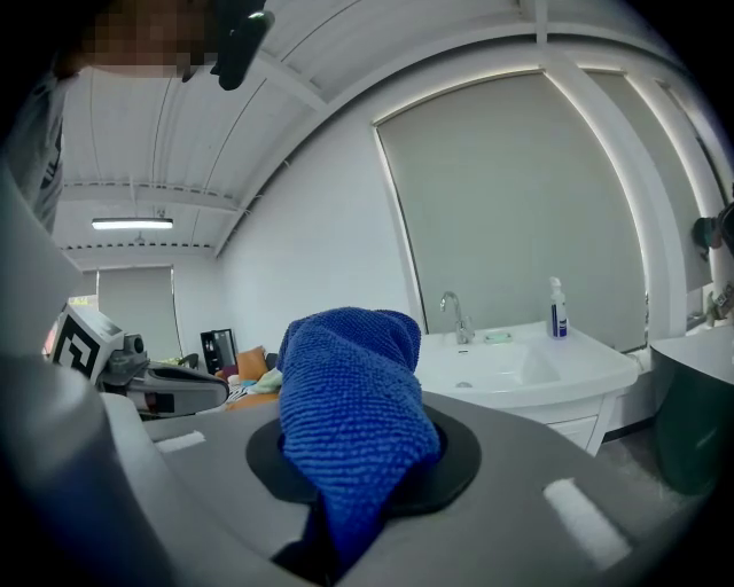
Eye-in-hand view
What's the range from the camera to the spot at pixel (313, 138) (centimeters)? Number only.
132.1

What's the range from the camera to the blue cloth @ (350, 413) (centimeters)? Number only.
4.2

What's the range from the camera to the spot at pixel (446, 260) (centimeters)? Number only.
98.4

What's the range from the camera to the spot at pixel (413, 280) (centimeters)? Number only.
108.2

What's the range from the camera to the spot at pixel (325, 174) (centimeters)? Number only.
125.9

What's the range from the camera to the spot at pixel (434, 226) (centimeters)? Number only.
100.3

